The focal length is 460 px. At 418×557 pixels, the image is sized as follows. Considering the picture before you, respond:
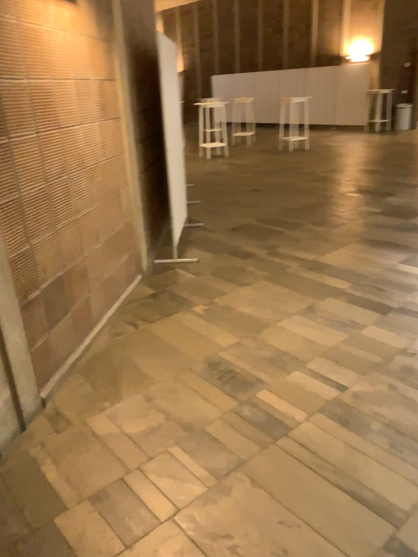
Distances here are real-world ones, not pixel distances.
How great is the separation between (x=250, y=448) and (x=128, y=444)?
1.84ft

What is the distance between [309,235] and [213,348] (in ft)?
7.87

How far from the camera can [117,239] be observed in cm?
343

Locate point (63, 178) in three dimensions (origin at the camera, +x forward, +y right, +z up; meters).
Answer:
(2.59, -0.82, 0.55)

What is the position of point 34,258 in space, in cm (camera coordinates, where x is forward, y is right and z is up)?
(232, -88, 9)

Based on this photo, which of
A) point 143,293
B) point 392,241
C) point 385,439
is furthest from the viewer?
point 392,241

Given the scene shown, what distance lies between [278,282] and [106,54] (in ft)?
6.89

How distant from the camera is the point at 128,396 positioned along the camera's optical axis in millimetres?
2463

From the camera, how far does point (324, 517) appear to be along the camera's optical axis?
5.60ft

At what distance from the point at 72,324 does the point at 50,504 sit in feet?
3.62

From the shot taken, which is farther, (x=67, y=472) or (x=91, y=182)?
(x=91, y=182)

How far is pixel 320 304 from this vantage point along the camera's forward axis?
3.35 metres

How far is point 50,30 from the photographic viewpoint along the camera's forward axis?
242 cm

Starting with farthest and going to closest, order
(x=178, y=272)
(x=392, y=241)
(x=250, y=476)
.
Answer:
(x=392, y=241), (x=178, y=272), (x=250, y=476)

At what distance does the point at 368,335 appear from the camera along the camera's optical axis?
291 cm

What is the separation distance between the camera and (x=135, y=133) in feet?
13.0

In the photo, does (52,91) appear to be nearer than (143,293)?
Yes

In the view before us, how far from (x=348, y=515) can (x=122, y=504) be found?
2.84 feet

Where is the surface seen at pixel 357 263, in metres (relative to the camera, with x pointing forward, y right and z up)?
(4.07, 1.30, 0.12)

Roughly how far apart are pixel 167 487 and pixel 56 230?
57.2 inches

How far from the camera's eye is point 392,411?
7.34 ft

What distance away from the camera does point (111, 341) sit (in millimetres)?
3004

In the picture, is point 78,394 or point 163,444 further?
point 78,394
